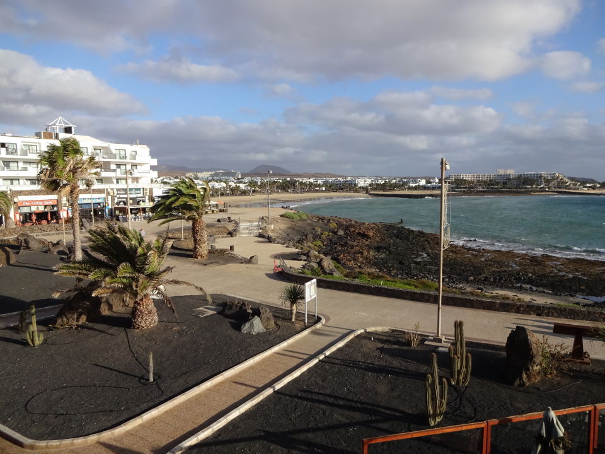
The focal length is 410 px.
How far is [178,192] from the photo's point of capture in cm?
2239

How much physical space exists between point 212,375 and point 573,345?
8176 millimetres

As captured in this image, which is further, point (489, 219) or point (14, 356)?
point (489, 219)

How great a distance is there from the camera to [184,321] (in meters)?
12.0

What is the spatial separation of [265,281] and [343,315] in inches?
229

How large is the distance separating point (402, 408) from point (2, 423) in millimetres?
7110

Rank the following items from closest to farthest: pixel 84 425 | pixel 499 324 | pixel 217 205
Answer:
pixel 84 425, pixel 499 324, pixel 217 205

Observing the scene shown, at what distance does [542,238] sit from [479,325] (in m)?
43.2

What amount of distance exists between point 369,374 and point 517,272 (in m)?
24.5

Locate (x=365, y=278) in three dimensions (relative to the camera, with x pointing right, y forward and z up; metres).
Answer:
(2.91, 18.75, -2.36)

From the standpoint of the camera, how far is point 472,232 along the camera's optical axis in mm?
54562

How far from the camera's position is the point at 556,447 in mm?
5621

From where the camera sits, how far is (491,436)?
6414mm

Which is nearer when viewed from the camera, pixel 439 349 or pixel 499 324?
pixel 439 349

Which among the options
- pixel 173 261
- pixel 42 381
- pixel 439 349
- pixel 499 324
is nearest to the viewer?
pixel 42 381

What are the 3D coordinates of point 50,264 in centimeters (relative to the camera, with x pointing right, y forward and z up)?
(-1271, 2064, -189)

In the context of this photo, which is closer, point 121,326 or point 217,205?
point 121,326

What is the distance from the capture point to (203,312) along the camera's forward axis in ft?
42.3

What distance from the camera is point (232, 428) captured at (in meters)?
6.98

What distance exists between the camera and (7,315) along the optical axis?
508 inches

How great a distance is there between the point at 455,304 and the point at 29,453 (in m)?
12.3

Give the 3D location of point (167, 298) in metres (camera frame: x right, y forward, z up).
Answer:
(-3.52, 10.64, -1.86)

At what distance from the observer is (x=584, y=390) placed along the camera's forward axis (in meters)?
7.97
